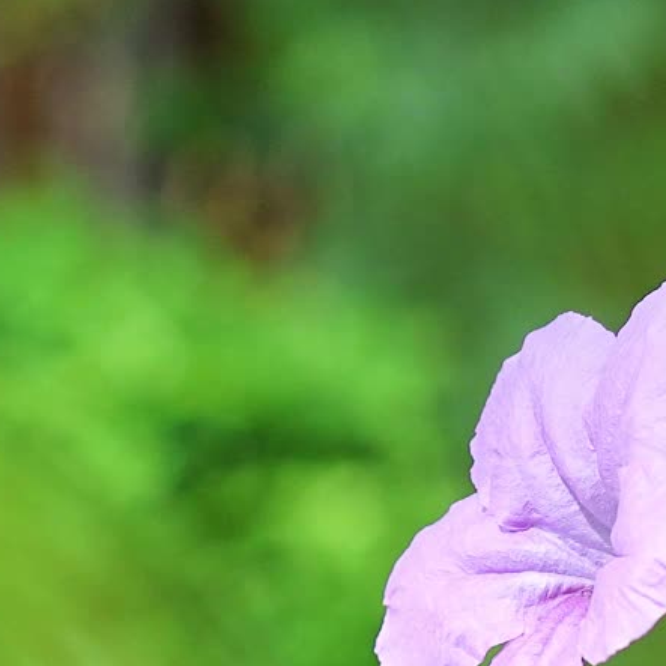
> From this vantage point, how far off is the surface at x=465, y=596? I need it in metres. Round it. Answer in JSON.
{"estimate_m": 0.23}
> Depth of the veined petal located at x=532, y=441 from the viewer? I need it in metres. Round it. Answer in JSON.
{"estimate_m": 0.24}
> How far from the camera would you say the surface at x=534, y=421 is? I need it in metres. Round it. Answer in JSON.
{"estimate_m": 0.24}
